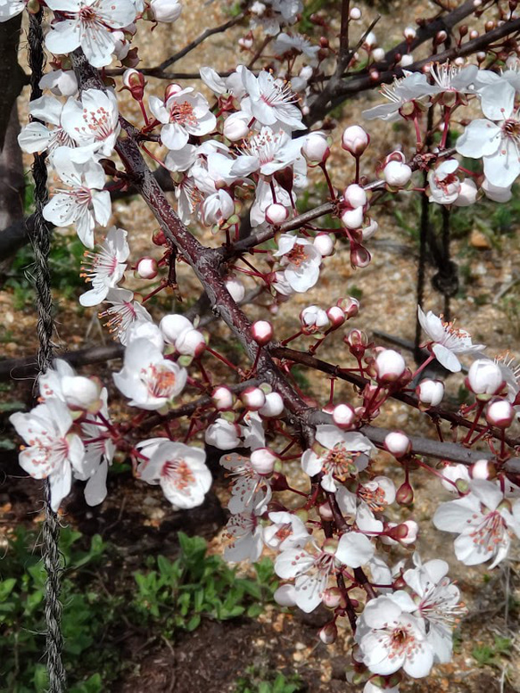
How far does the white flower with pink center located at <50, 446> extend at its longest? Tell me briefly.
2.4cm or so.
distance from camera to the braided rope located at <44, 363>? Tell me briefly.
32.8cm.
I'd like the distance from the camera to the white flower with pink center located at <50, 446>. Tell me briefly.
Approximately 24.9cm.
